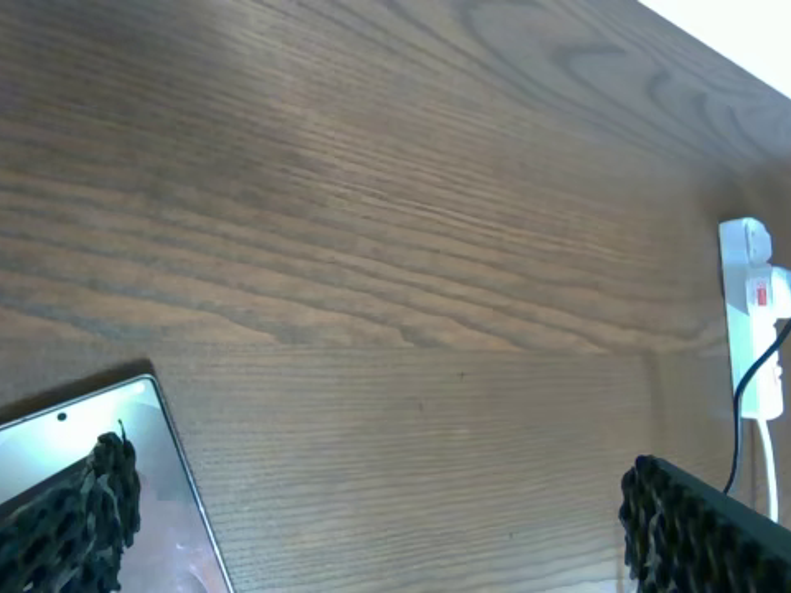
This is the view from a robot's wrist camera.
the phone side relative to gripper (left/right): left
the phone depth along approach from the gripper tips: 0.089 metres
